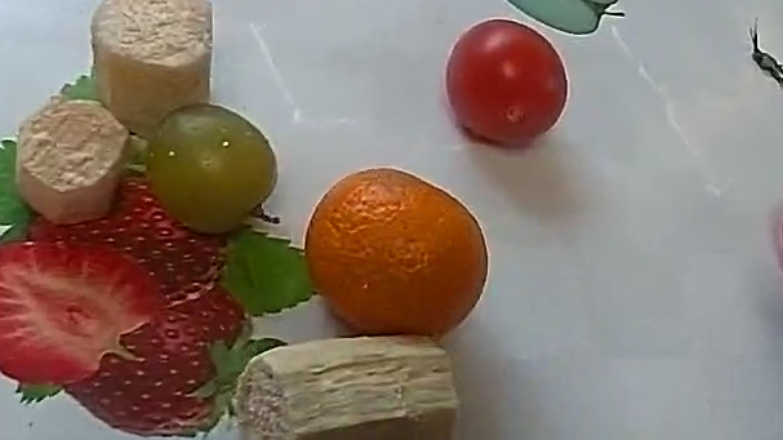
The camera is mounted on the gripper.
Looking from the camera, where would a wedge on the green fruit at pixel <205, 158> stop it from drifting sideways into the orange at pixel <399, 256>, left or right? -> right
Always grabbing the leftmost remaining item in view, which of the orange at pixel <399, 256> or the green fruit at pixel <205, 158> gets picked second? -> the orange
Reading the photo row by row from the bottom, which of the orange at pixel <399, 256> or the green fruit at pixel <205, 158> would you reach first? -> the orange
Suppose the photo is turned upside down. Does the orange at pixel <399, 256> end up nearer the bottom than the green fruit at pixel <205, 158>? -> no
